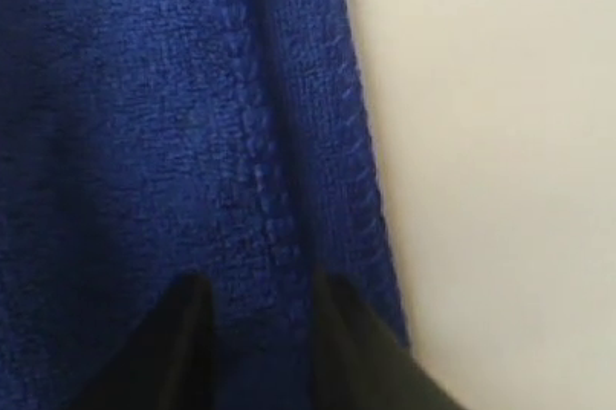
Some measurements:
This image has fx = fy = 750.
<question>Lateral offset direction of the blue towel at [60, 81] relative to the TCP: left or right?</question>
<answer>left</answer>
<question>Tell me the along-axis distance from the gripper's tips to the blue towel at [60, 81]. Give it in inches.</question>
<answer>about 1.1in</answer>
